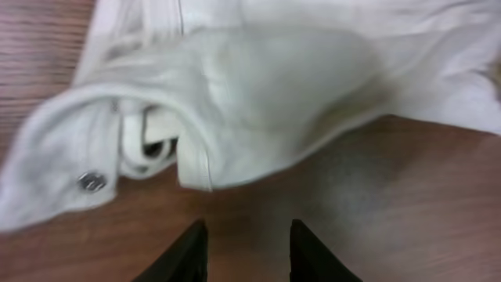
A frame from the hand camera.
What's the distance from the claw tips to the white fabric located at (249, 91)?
72 millimeters
